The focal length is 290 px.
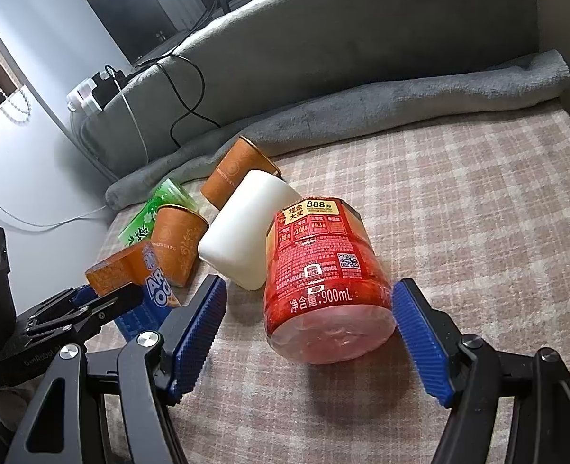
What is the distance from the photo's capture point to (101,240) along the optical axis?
0.604m

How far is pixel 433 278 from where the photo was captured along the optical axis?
204 mm

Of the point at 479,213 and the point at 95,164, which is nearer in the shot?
the point at 479,213

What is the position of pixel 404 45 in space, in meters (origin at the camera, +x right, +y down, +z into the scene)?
(0.140, -0.221, 0.274)

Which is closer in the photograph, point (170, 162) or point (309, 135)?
point (309, 135)

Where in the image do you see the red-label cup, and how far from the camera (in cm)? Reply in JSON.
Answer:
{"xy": [329, 286], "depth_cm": 15.1}

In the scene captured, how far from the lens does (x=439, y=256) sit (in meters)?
0.211

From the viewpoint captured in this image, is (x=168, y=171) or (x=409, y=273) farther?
(x=168, y=171)

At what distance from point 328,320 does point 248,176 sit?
169 millimetres

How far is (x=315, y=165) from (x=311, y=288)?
230 millimetres

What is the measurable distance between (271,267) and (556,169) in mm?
274

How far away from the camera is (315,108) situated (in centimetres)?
34.6

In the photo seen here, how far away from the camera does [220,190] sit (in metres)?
0.334

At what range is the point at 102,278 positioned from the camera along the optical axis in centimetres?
19.6

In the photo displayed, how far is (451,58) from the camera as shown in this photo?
0.268 m

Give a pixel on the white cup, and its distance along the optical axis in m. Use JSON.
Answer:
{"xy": [248, 234], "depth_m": 0.246}

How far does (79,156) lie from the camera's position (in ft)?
1.831

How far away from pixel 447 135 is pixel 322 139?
157 millimetres

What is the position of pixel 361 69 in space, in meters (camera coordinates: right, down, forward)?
(0.094, -0.203, 0.316)
